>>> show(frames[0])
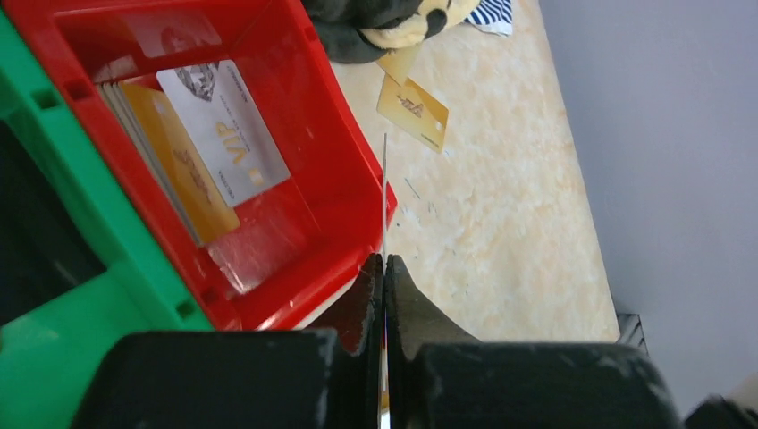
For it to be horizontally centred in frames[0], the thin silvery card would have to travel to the right.
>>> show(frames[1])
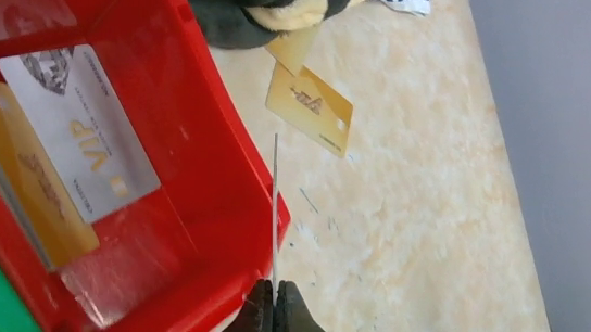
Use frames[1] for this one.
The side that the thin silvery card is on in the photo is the left.
